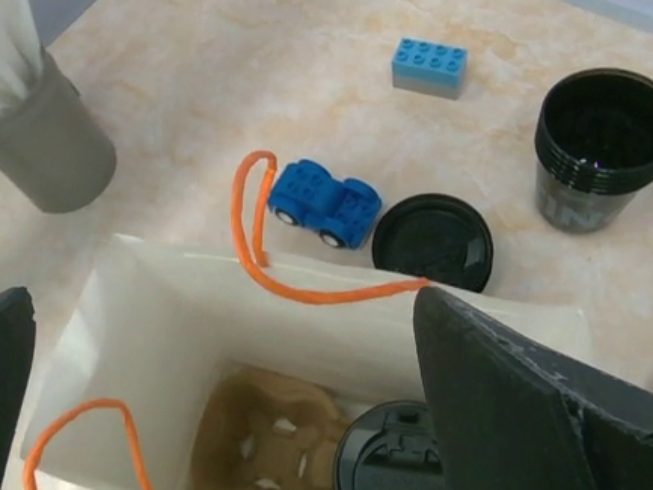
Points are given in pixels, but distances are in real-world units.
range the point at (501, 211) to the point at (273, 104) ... 25 centimetres
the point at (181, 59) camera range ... 72 centimetres
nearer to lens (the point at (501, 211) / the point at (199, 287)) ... the point at (199, 287)
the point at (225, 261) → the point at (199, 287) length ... 5 centimetres
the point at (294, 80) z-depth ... 68 centimetres
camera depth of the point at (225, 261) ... 31 centimetres
